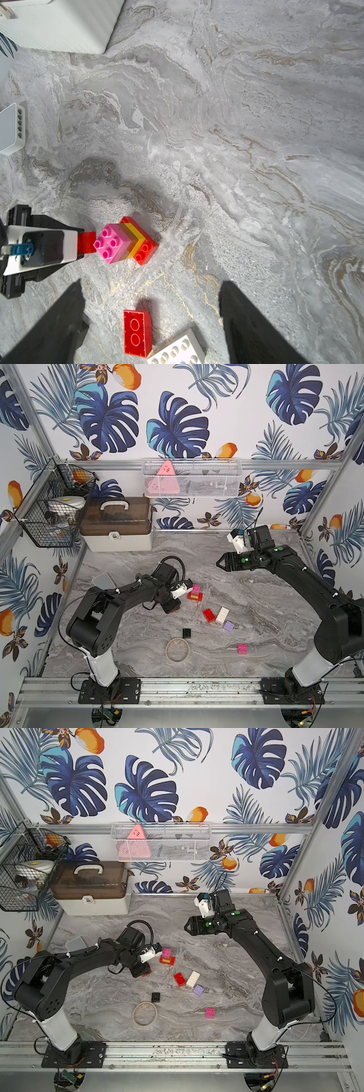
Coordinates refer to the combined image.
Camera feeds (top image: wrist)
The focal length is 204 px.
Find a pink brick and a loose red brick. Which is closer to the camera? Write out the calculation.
Pink brick: at (112, 242), depth: about 23.8 cm
Loose red brick: at (137, 332), depth: about 26.6 cm
Depths: 23.8 < 26.6
Closer: pink brick
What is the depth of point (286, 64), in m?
0.269
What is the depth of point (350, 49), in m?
0.242
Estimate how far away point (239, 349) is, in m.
0.081
